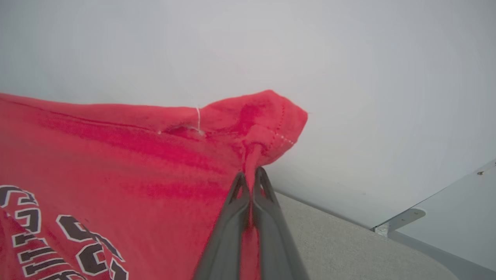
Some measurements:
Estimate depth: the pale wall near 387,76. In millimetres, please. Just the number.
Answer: 268
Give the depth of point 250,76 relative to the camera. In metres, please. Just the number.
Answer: 0.35
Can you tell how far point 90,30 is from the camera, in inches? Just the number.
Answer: 15
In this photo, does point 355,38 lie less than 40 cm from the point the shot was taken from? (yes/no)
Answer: Yes
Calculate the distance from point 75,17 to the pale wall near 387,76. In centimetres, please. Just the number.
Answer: 58
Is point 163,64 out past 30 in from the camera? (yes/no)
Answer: No
